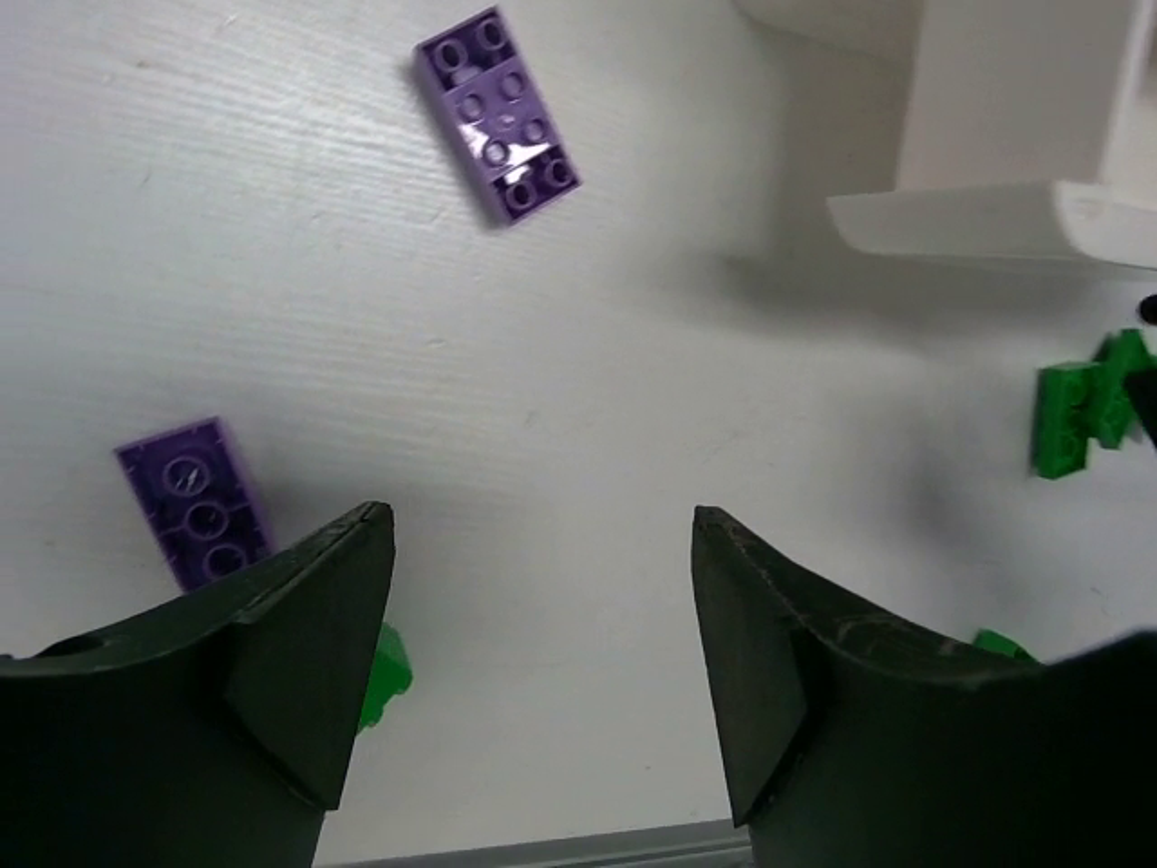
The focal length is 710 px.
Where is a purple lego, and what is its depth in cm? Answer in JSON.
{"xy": [479, 89], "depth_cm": 23.5}
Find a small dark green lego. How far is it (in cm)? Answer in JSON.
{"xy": [1062, 384], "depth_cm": 38.5}
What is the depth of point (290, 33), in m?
0.227
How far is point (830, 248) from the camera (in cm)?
32.4
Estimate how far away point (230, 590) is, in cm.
9.5
